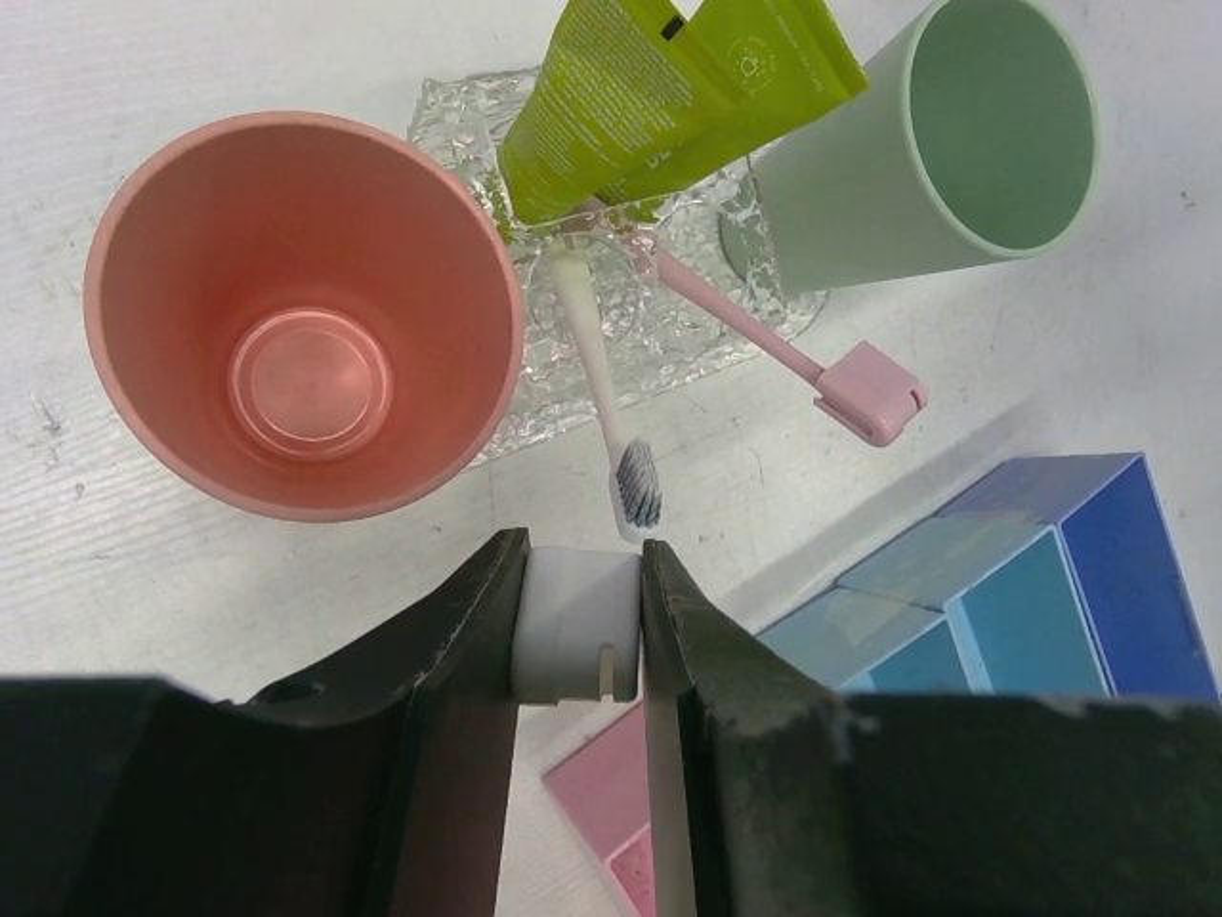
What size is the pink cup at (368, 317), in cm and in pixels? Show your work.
True size ≈ 8.7 cm
Endpoints: (86, 317), (522, 317)
Apparent size = 522 − 86 = 436 px
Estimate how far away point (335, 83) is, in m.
0.283
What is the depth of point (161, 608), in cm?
26.2
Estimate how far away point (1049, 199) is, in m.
0.261
